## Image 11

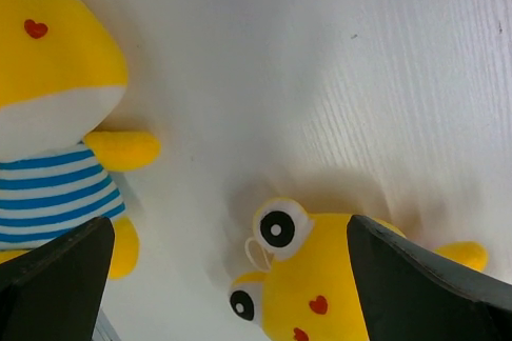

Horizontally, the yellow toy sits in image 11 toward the left.
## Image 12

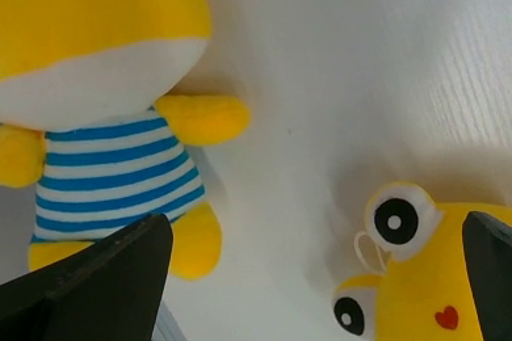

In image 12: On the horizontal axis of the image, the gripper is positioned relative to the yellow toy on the right.
